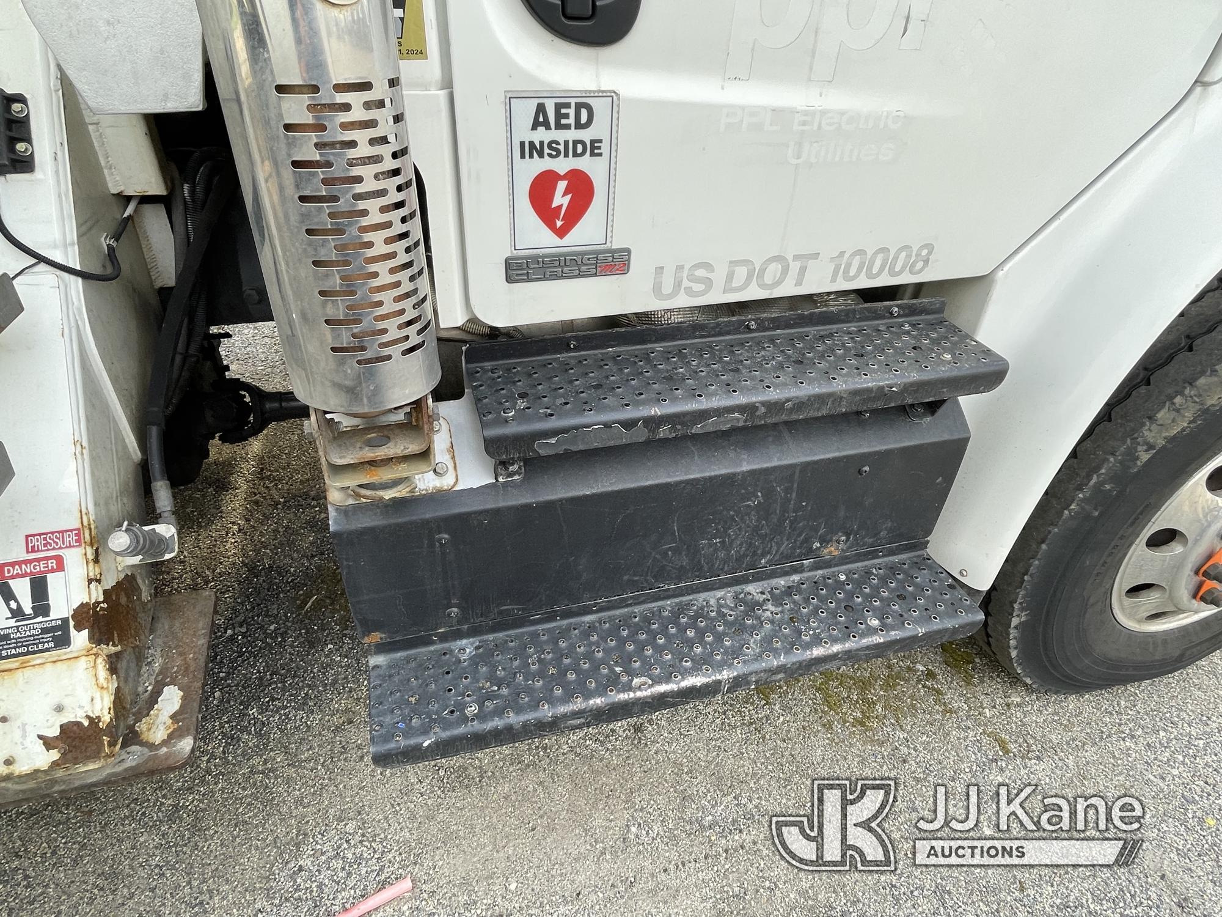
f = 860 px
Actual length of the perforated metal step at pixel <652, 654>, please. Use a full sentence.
The longest measurement of the perforated metal step at pixel <652, 654> is around 0.770 metres.
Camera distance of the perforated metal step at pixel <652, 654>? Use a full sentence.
In this image, the depth of the perforated metal step at pixel <652, 654> is roughly 1.101 metres.
